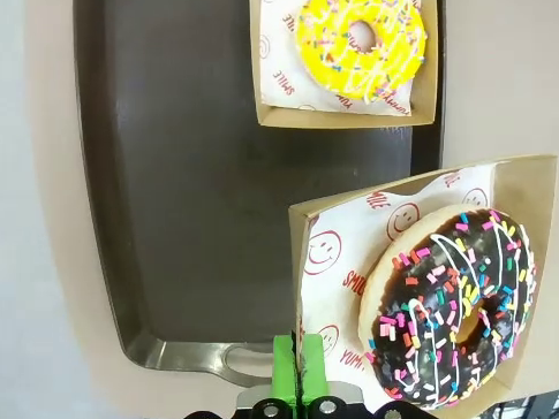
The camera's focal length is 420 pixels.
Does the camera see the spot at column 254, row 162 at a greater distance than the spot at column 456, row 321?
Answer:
yes
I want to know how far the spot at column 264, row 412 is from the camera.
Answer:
around 9.8 cm
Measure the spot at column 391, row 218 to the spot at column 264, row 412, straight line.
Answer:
around 9.5 cm
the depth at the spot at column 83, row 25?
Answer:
around 28.6 cm
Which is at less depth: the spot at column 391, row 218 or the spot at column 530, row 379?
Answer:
the spot at column 391, row 218
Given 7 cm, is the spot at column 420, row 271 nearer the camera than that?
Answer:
no
